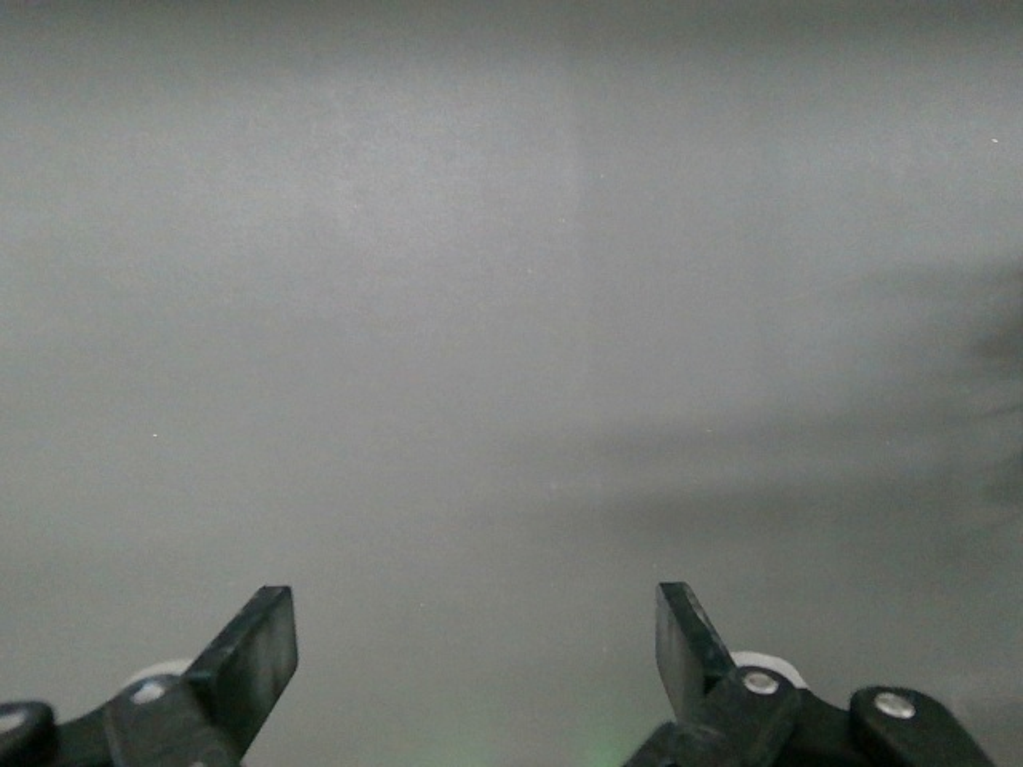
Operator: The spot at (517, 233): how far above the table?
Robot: Around 0.0 cm.
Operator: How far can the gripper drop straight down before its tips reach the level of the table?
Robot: Around 42.6 cm.
